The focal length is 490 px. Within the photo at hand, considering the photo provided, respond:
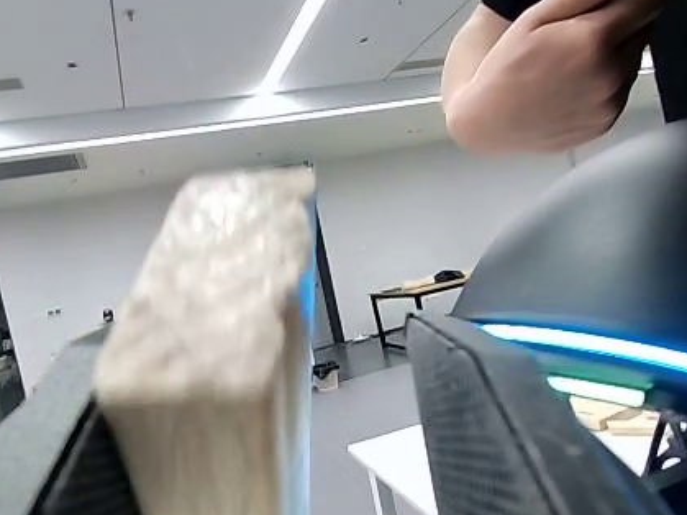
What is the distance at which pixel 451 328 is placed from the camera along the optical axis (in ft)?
0.275

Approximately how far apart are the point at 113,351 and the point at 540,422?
0.185ft

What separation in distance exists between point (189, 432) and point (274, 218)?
0.040 metres

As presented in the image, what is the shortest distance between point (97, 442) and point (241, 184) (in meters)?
0.055

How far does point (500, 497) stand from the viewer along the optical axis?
63 millimetres

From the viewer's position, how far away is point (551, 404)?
6.5 cm

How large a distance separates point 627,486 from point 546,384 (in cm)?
1.6

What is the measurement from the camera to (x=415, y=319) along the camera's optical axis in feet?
0.313

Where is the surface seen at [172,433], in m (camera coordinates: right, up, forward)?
(-0.023, -0.024, 0.063)

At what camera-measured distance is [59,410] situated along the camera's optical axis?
0.187 ft

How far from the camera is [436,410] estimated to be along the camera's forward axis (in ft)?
0.278

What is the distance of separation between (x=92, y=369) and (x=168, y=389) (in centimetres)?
1.1

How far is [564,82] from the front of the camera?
0.320m

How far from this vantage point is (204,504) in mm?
70

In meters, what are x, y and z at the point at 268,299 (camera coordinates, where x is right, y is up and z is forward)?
(-0.011, -0.006, 0.073)

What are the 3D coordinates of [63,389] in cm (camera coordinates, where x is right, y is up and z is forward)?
(-3.6, -1.7, 6.0)

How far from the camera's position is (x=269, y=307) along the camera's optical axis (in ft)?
0.240
